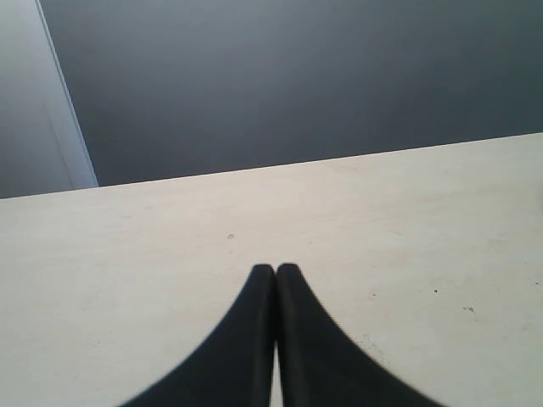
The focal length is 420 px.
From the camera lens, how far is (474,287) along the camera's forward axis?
1.298 ft

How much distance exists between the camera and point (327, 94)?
39.88 inches

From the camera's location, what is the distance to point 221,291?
1.384ft

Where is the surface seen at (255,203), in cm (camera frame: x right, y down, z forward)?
(-2.0, 2.7, 57.7)

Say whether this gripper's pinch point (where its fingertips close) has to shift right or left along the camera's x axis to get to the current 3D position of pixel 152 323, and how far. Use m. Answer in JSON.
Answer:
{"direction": "left", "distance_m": 0.111}

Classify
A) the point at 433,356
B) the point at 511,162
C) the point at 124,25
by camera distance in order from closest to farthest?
the point at 433,356 < the point at 511,162 < the point at 124,25

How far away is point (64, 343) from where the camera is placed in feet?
1.255

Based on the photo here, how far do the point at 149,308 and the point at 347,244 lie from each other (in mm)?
222

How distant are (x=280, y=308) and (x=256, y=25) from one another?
92.1 centimetres

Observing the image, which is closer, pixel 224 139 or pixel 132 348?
pixel 132 348

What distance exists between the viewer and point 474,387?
11.81 inches

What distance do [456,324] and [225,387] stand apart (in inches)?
13.80

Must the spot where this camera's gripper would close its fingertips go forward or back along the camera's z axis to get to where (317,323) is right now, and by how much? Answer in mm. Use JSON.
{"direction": "back", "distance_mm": 36}

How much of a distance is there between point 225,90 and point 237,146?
14.2cm

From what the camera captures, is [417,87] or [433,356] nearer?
[433,356]

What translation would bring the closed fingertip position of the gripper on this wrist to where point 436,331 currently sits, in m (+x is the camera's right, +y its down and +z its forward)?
(0.138, 0.091, 0.233)

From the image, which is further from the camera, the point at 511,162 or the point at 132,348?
the point at 511,162

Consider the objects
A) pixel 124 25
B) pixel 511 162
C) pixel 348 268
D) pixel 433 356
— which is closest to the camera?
pixel 433 356

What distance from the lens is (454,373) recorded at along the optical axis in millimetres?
313

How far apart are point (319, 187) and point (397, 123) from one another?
53.2 centimetres

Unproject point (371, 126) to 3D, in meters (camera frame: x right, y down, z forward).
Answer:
(0.254, -0.146, 1.051)

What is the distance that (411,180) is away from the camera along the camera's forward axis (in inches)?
23.81

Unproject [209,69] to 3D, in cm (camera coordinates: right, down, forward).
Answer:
(-14.1, -26.6, 97.0)

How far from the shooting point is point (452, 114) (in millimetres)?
1044

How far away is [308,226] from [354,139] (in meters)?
0.598

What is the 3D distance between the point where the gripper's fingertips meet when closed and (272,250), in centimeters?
36.0

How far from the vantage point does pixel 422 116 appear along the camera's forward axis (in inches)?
41.08
